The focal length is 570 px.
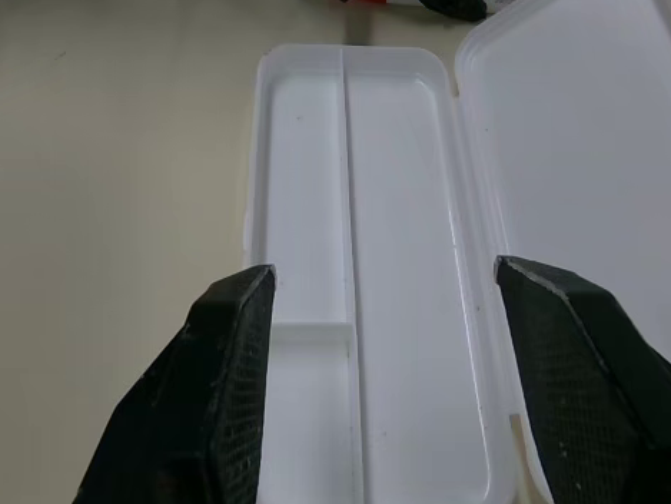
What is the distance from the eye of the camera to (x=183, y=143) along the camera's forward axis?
0.24 meters

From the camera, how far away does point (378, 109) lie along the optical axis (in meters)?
0.25

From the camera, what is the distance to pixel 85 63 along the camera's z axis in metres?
0.26

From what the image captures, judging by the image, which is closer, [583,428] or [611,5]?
[583,428]

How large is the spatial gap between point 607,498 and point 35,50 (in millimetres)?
295

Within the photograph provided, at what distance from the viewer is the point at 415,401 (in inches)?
7.75

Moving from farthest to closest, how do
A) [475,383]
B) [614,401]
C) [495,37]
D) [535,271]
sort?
[495,37], [475,383], [535,271], [614,401]

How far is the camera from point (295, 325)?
0.21 metres

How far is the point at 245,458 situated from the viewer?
0.250 ft

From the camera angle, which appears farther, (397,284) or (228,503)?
(397,284)

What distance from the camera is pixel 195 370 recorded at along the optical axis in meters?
0.07

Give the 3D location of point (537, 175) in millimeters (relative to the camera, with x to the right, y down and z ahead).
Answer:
(77, -29, 213)

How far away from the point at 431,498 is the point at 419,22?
224 mm

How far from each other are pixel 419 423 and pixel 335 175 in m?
0.10

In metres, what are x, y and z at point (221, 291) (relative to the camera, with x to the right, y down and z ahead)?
(-0.017, 0.006, 0.086)

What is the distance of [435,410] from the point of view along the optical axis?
0.642 feet

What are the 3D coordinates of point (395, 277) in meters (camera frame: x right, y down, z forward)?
(0.023, 0.009, 0.218)

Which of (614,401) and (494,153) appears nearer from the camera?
(614,401)

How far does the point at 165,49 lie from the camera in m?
0.27

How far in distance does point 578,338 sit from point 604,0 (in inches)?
7.21

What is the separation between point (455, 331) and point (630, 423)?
0.484 feet

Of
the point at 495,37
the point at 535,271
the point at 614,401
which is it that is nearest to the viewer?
the point at 614,401

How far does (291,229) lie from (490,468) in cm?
11.2
